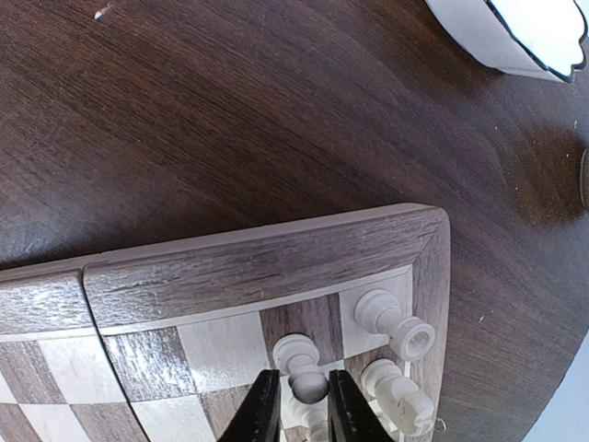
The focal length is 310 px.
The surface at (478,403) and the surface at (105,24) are 0.33 metres apart.
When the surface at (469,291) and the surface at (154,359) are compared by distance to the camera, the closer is the surface at (154,359).
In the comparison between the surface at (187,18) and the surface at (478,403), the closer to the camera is the surface at (187,18).
